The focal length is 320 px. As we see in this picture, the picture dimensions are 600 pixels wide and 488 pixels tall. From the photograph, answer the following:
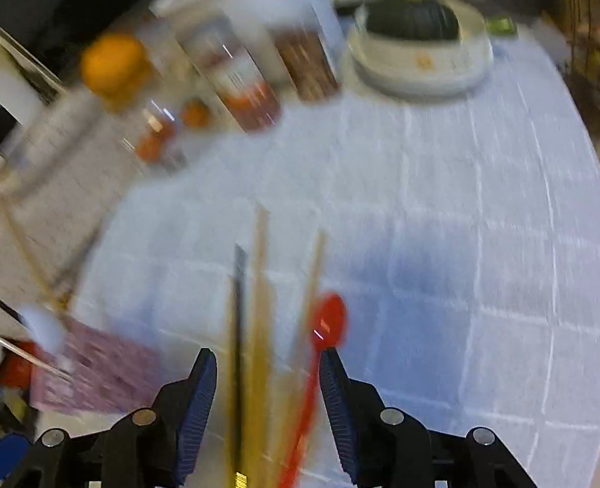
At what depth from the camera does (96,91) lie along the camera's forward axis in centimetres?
27.7

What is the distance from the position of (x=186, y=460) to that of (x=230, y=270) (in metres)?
0.23

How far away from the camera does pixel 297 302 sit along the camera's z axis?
0.816ft

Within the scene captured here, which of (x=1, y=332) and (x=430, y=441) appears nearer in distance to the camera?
(x=430, y=441)

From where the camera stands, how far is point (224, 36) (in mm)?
256

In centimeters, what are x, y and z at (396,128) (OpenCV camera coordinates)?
(9.9, -11.9, 29.6)

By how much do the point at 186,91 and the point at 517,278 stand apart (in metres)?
0.41

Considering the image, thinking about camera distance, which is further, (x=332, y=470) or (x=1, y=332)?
(x=1, y=332)

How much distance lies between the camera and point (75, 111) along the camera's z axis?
42.6 cm

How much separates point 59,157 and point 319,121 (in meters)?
0.48

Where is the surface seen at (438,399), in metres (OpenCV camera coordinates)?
(0.098, 0.101, 0.181)

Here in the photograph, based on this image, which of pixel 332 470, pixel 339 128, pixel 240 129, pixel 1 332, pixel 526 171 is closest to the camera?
pixel 332 470

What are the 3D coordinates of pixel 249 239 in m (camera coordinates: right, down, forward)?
(-0.047, -0.005, 0.292)

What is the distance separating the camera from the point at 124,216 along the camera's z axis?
38.7 cm

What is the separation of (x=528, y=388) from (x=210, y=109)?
1.545 ft

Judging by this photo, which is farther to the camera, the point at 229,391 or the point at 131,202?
the point at 131,202

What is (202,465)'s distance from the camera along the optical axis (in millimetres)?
205

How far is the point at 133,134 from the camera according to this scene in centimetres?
33.7

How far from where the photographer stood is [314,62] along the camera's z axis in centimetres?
30.4

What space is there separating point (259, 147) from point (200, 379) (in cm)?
30.2

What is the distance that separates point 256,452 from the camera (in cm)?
19.9

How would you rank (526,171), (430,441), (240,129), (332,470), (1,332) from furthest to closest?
(1,332) → (240,129) → (526,171) → (332,470) → (430,441)

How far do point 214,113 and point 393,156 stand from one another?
0.26 meters
